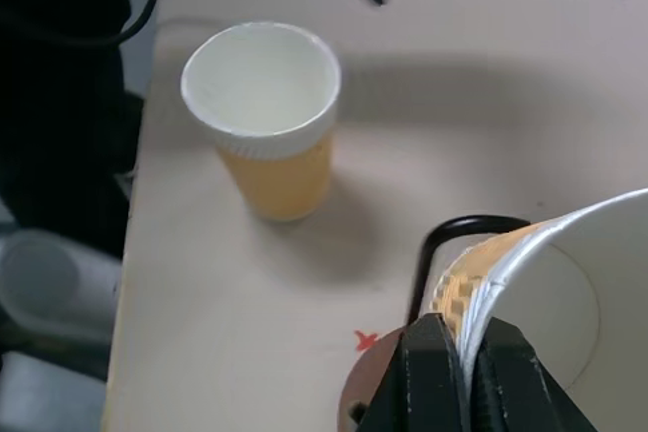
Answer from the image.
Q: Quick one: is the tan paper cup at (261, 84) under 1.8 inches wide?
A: Nope.
